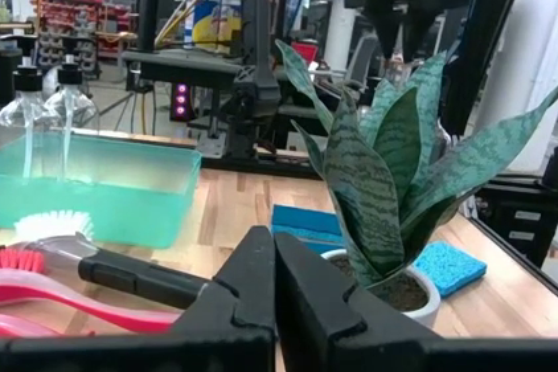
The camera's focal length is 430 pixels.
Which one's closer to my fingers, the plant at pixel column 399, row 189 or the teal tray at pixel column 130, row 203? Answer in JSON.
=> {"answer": "plant"}
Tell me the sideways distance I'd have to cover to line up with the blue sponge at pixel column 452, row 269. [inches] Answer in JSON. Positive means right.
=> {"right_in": 9.2}
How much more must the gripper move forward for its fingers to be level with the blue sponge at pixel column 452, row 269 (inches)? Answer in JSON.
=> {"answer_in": 12.6}
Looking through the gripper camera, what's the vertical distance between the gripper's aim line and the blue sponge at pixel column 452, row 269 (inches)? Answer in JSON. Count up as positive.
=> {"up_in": -8.3}
